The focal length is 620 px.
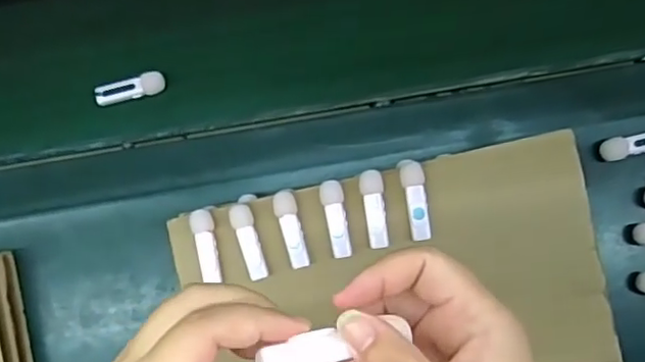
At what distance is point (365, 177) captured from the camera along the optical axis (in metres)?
0.521

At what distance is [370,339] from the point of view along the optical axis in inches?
9.14

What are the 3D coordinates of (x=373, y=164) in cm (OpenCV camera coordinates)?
(4.7, -1.3, 59.1)

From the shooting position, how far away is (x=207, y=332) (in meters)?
0.222

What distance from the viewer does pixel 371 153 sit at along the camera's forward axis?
0.590 metres

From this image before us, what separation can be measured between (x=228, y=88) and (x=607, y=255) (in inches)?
15.41

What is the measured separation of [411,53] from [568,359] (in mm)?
311

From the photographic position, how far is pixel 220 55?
2.046 ft

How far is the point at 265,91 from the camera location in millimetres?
632

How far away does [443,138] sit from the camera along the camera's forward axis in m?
0.586

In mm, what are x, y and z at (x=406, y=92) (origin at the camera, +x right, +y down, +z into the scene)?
(79, -81, 607)

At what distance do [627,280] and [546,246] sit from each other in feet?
0.324

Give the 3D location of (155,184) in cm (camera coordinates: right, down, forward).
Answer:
(-15.6, 0.4, 58.3)

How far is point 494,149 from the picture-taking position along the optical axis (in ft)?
1.780

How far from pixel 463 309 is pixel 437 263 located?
0.021 metres

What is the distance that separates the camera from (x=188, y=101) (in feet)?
2.055

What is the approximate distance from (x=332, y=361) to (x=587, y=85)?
43.9cm

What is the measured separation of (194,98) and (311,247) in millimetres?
206
